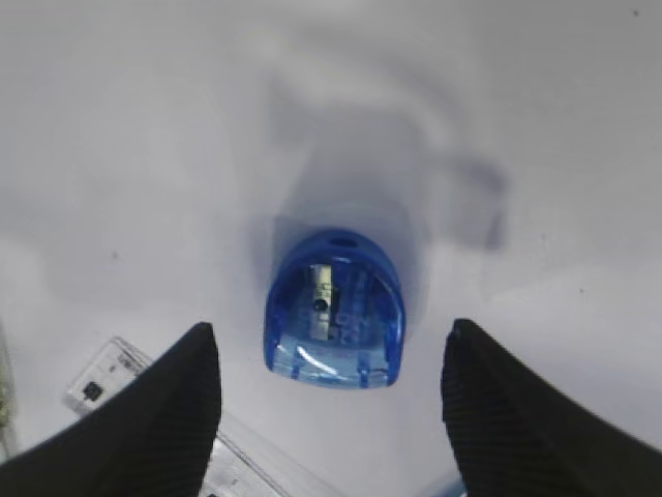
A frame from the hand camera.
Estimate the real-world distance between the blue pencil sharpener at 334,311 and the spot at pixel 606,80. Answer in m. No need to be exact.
0.09
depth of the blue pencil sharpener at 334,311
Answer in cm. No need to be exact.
13
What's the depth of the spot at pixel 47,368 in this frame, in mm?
157
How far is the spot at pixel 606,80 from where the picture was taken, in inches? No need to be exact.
5
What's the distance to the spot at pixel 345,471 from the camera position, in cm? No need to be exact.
16
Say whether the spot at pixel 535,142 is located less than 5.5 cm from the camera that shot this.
no
